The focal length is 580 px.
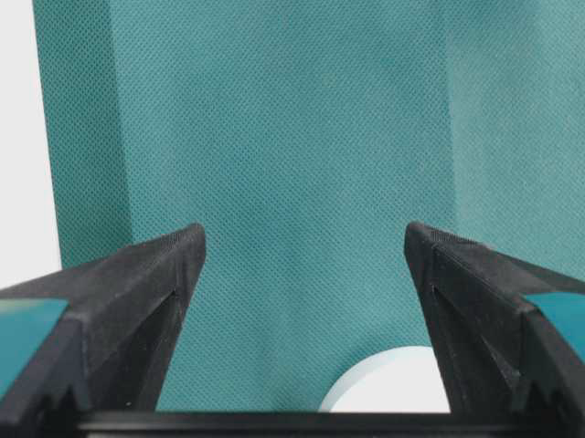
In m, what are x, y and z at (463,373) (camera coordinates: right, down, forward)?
(0.040, 0.035, 0.127)

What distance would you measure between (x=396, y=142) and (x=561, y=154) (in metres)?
0.06

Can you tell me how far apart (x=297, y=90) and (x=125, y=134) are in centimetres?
6.2

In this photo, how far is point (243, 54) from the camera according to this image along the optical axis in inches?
8.07

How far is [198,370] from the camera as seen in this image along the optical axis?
8.12 inches

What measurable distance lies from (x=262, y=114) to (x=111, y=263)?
98 millimetres

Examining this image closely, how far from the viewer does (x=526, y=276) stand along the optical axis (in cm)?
11.3

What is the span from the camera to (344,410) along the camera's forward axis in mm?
190

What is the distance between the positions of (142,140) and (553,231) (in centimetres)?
14.9

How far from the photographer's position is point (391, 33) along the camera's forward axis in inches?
8.06

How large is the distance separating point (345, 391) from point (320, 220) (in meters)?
0.06

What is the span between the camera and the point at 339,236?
0.676 feet

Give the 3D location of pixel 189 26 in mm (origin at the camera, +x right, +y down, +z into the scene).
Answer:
(-33, -67, 205)

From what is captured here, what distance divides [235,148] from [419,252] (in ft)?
0.27

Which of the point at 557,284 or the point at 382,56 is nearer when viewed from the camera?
the point at 557,284

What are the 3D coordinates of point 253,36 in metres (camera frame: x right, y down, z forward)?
(-0.010, -0.063, 0.205)

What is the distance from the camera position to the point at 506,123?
0.20 metres

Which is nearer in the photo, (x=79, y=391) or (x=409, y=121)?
(x=79, y=391)

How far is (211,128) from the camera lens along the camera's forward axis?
205 mm

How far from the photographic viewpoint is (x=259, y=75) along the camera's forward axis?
0.20 m
